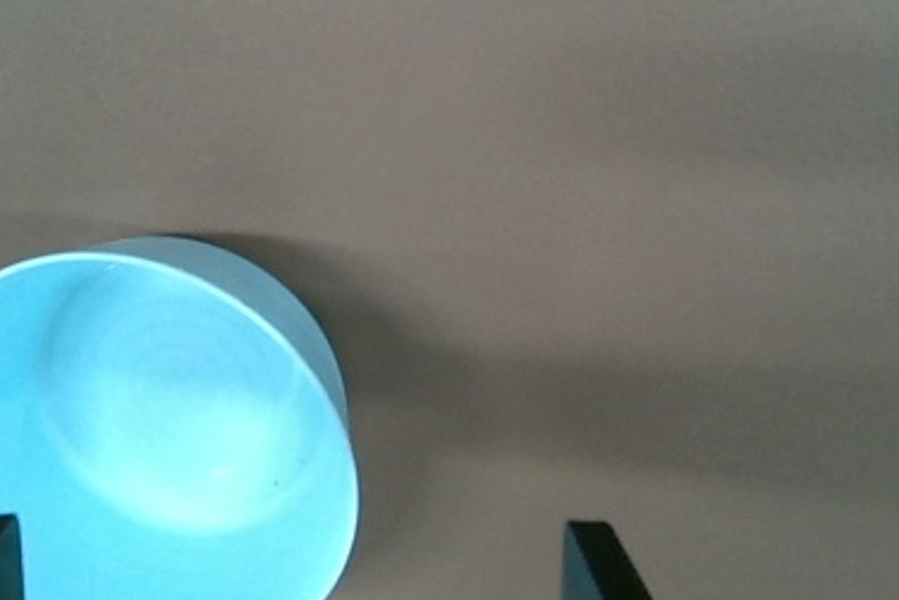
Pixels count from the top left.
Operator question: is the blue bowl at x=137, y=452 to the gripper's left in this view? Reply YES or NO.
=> YES
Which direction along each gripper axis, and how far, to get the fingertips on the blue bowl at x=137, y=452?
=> left: 56 mm, down: 28 mm and forward: 112 mm
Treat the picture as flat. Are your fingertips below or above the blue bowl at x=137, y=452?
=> below
